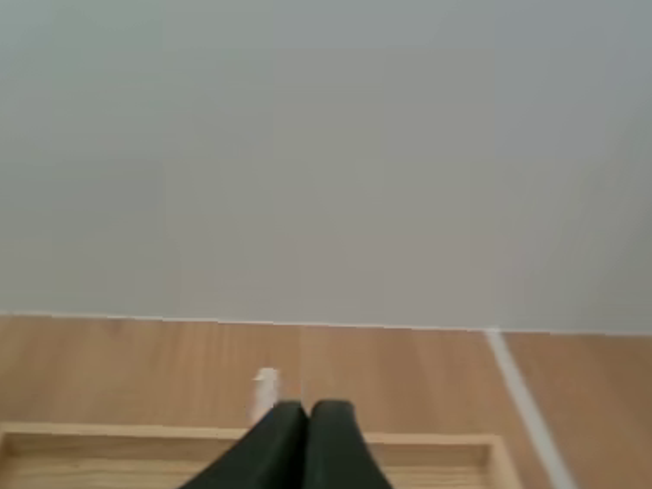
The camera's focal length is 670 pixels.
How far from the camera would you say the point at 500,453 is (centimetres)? around 33.2 cm
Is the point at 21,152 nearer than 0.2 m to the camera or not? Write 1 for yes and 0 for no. 0
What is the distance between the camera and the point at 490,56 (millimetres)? around 410 mm
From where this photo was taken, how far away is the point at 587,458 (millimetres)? around 365 mm
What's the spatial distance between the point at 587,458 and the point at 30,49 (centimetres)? around 40.3 cm
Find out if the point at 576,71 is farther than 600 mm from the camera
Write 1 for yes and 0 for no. 0
